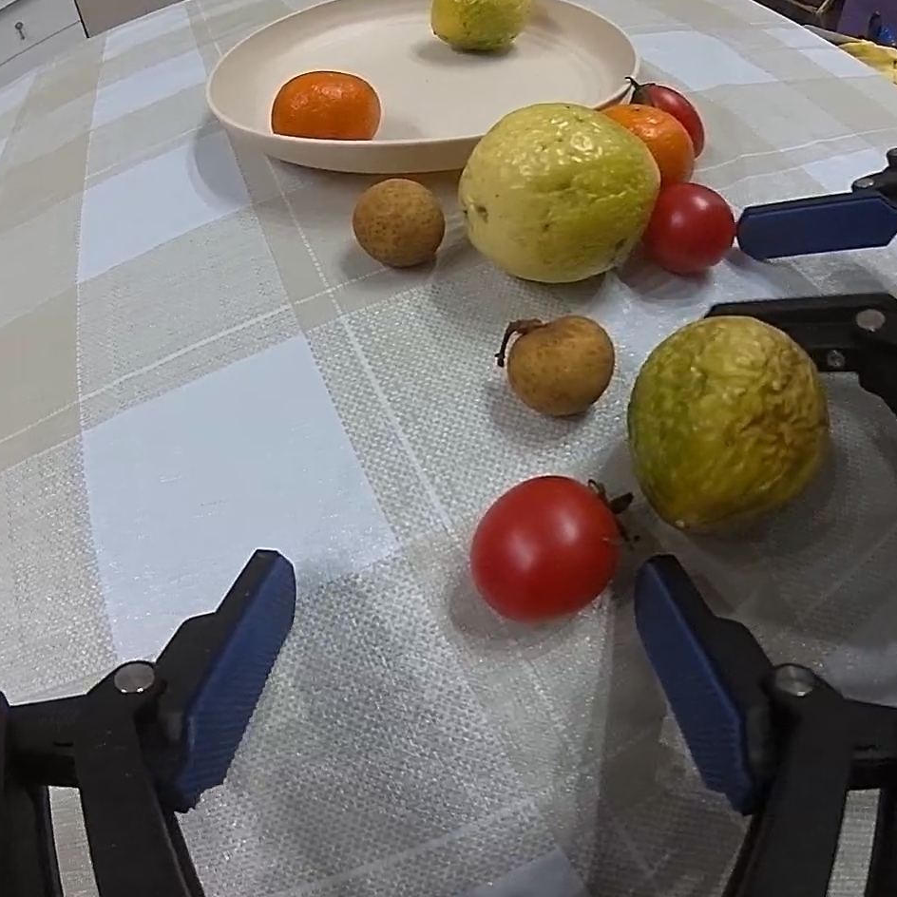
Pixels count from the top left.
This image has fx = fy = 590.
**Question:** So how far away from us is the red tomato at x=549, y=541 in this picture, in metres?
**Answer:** roughly 0.132 metres

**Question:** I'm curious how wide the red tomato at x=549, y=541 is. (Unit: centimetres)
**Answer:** roughly 3.7 centimetres

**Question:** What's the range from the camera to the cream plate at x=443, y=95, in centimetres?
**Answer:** roughly 29.9 centimetres

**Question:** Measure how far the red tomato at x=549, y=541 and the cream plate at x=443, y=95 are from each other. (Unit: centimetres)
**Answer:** roughly 26.8 centimetres

